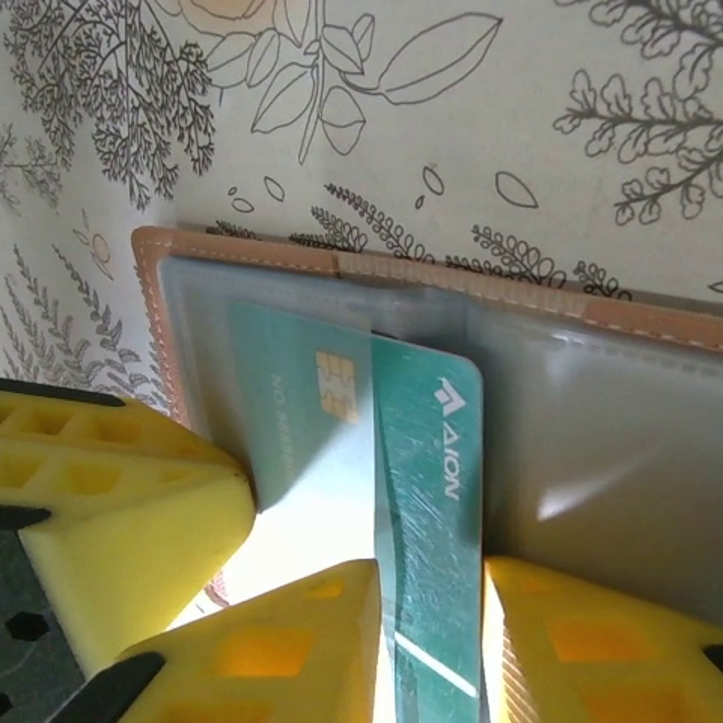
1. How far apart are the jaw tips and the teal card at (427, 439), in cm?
2.5
